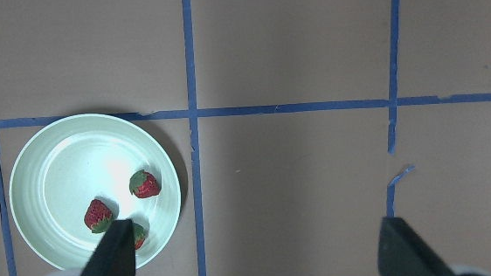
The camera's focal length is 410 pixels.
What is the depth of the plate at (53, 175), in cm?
47.2
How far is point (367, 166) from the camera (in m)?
0.50
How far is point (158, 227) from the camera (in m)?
0.49
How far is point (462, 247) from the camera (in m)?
0.52
